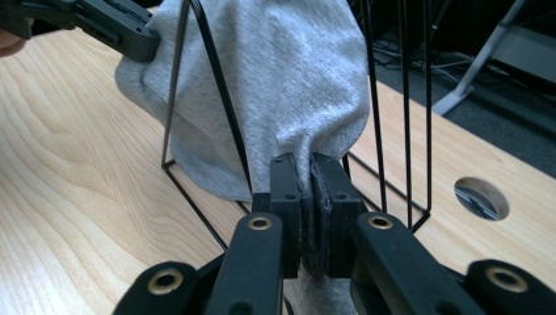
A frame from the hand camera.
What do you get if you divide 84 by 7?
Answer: Dividing 84 by 7 gives 12.
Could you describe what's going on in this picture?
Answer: A black gripper is holding a piece of grey cloth above a light wooden table. Thin black wire frames stand around the cloth, and part of another black device reaches in from the top left. Dark carpet and some cables are visible in the background.
Checking: how far is pixel (84, 180) from my camera right now? Tell me briefly.
Answer: Roughly 25.4 cm from the viewpoint.
Depth estimate for the fabric at (289, 85), please. Tell me briefly.
Answer: About 12.6 cm.
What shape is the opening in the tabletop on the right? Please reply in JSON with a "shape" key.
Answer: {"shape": "round"}
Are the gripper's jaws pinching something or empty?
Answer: Pinching something
